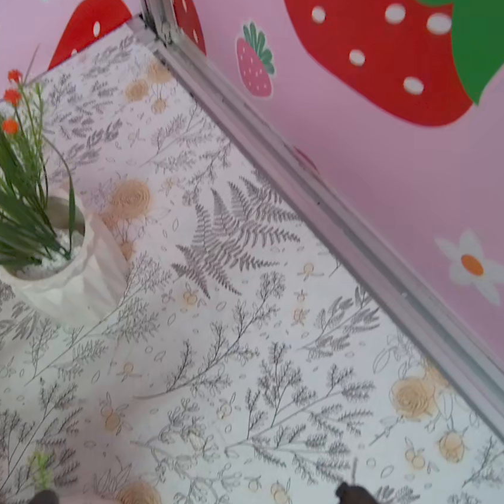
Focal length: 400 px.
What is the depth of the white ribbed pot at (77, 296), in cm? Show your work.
True size ≈ 8.2 cm
Edge pixels: (34, 308), (112, 236)
Size in the image = sqrt((112 - 34)^2 + (308 - 236)^2) = 106 px
Distance = focal length * true size / size in the image = 400 * 8.2 / 106 = 30.9 cm
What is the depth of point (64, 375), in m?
0.35
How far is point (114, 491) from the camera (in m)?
0.31
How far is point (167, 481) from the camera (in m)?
0.31
